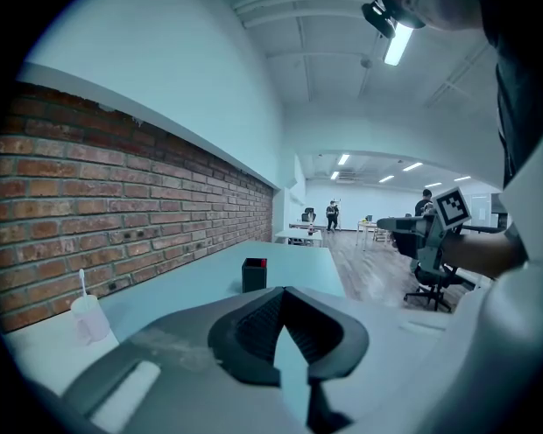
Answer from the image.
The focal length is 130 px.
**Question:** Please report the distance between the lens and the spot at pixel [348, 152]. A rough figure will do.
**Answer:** The depth is 1888 mm.

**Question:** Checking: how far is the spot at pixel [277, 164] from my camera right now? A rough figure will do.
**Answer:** The camera is 1815 mm from the spot at pixel [277, 164].

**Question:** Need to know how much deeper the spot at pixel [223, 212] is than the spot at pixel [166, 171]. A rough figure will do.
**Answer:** I'd say 450 mm.

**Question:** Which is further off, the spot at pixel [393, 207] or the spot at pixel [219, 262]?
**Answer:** The spot at pixel [393, 207], I'd say.

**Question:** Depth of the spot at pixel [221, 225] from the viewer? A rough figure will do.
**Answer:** Estimated at 941 mm.

